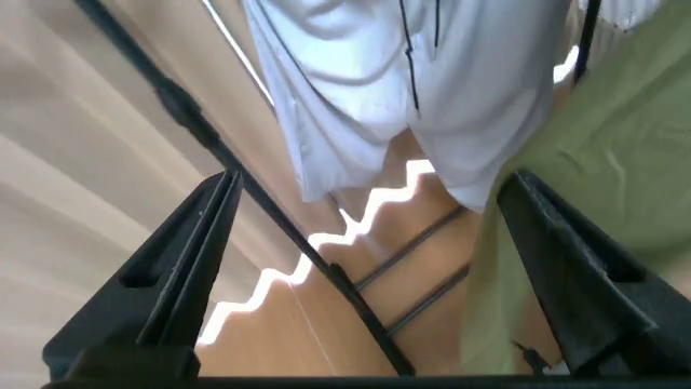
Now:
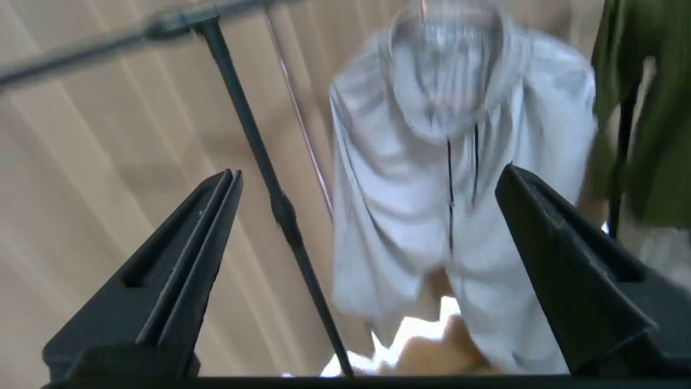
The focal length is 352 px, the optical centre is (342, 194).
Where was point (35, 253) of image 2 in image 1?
out of view
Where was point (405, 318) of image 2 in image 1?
[372, 190]
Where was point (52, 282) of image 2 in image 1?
out of view
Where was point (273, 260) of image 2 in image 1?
[213, 162]
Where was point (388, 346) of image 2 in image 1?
[359, 220]
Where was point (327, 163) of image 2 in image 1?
[244, 30]
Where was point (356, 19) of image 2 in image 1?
out of view
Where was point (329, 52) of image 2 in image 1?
out of view
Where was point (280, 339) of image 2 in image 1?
[249, 238]
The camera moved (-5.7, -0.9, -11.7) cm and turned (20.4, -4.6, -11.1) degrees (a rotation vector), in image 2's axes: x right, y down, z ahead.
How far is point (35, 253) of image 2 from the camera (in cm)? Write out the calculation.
In image 1: out of view, so can't triangulate
Estimated depth ≈ 69.6 cm
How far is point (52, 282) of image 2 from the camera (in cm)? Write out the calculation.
In image 1: out of view, so can't triangulate
Estimated depth ≈ 73.0 cm
